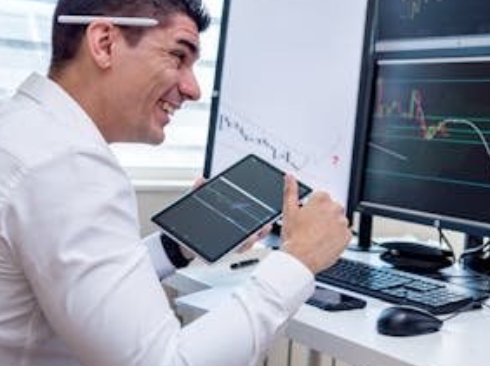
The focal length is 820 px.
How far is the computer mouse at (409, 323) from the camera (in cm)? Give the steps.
Edges: (376, 321), (443, 321)
True span parallel to the image plane ≈ 9.6 cm
Span in pixels = 443 - 376 = 67 px
Distance from the camera = focal length · true span / span in pixels = 820 · 9.6 / 67 = 117.5 cm
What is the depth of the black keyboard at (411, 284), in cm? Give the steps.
Edges: (325, 269), (478, 307)
True span parallel to the image plane ≈ 27.3 cm
Span in pixels = √((478 - 325)² + (307 - 269)²) = 158 px
Distance from the camera = focal length · true span / span in pixels = 820 · 27.3 / 158 = 141.7 cm
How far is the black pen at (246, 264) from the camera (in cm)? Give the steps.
Edges: (229, 266), (259, 260)
True span parallel to the image plane ≈ 6.4 cm
Span in pixels = √((259 - 229)² + (266 - 260)²) = 31 px
Distance from the camera = focal length · true span / span in pixels = 820 · 6.4 / 31 = 169.3 cm
